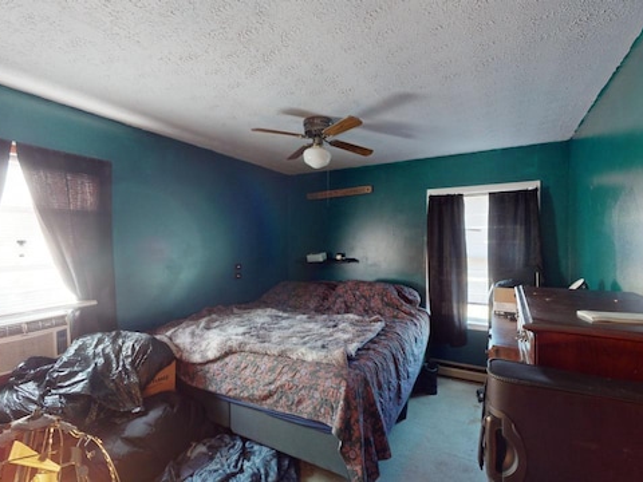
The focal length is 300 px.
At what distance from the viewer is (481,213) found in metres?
3.32

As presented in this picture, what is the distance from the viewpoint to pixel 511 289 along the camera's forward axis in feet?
8.05

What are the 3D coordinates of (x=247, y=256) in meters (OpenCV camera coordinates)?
(-0.94, 0.20, 3.85)

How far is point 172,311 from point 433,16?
3.02 m

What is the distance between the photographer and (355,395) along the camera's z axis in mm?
1656

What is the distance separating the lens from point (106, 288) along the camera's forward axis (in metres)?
2.42

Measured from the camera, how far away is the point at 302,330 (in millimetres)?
2532

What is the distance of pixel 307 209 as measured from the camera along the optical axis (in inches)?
172

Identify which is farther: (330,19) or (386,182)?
(386,182)

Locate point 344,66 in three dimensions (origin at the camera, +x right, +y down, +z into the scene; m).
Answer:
(0.13, -0.99, 1.71)

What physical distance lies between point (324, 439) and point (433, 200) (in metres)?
2.65

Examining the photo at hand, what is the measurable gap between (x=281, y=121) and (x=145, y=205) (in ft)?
4.74

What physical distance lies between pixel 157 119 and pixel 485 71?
2424 millimetres

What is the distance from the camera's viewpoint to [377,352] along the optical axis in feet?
6.79

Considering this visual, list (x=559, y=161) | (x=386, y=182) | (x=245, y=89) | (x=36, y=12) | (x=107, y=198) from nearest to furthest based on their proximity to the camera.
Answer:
1. (x=36, y=12)
2. (x=245, y=89)
3. (x=107, y=198)
4. (x=559, y=161)
5. (x=386, y=182)

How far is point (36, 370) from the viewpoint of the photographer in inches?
75.3

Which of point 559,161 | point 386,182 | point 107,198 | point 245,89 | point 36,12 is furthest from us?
point 386,182

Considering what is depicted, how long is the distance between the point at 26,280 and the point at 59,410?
1036 millimetres

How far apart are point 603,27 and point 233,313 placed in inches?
129

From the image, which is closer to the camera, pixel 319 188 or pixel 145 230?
pixel 145 230

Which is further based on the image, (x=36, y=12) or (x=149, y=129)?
(x=149, y=129)

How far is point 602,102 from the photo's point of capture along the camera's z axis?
6.40ft

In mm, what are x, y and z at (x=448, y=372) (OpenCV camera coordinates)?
(1393, 1452, 3336)
